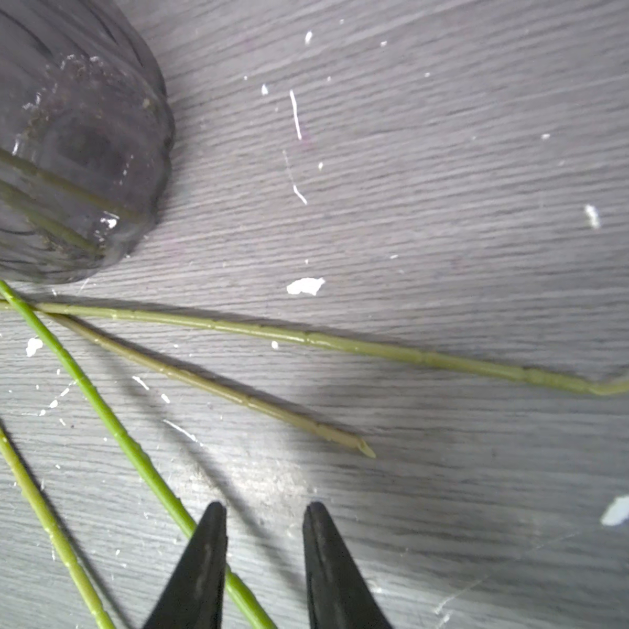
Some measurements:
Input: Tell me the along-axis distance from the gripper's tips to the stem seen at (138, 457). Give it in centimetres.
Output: That'd be 4.1 centimetres.
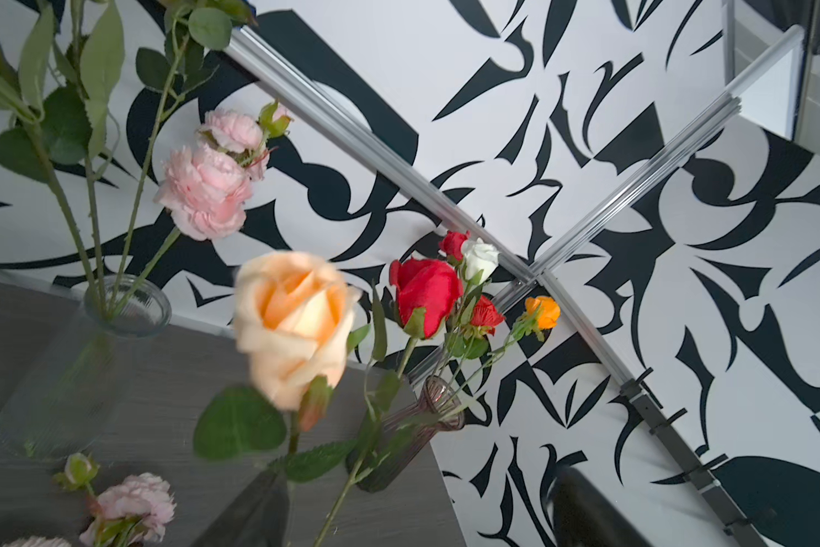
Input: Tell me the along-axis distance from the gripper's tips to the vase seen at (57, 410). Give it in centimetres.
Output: That'd be 21.1 centimetres.
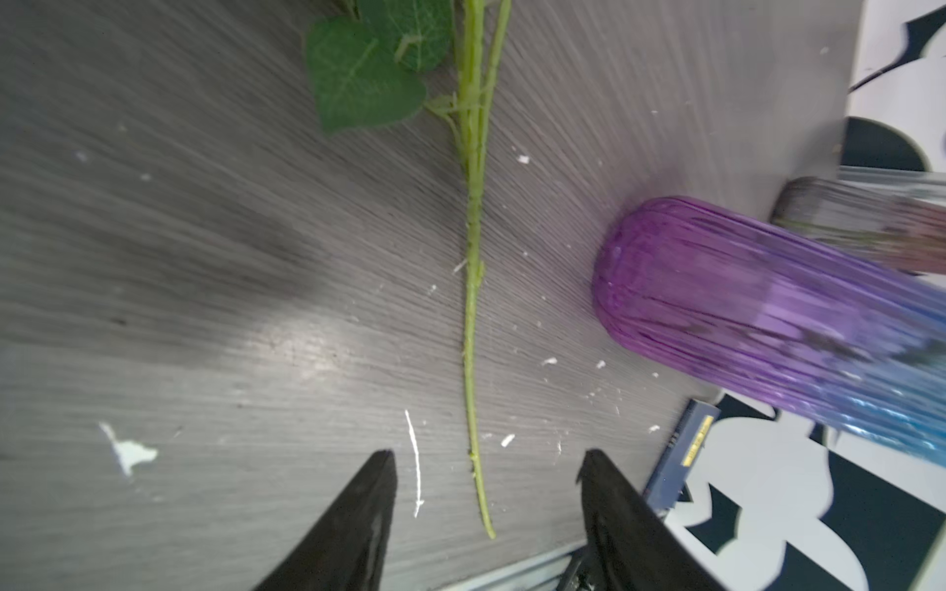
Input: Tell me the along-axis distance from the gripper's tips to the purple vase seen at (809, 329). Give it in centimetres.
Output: That'd be 6.9 centimetres.
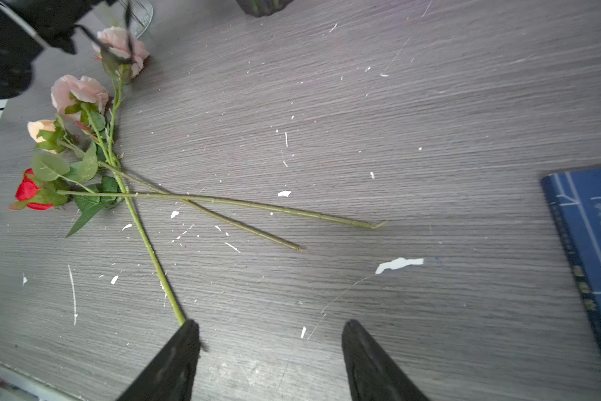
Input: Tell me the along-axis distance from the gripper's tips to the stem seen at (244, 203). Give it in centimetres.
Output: That'd be 14.9 centimetres.
